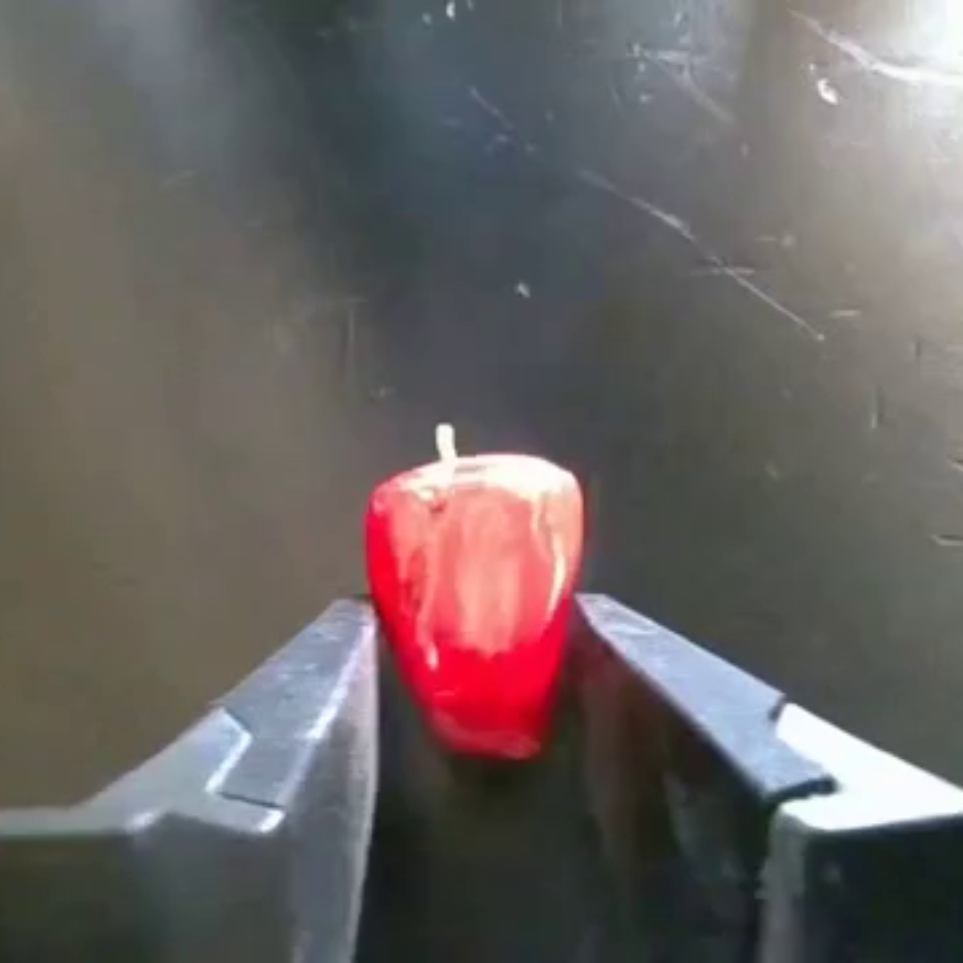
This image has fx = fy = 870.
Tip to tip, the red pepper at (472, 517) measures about 0.034 m.
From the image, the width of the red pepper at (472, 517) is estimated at 0.023 m.
